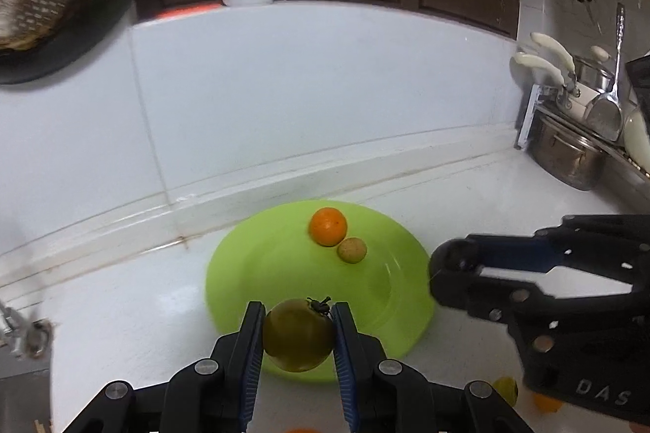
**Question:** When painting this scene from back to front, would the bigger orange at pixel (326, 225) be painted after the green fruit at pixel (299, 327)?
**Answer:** no

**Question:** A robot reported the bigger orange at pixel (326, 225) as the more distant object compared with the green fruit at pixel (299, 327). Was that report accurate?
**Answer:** yes

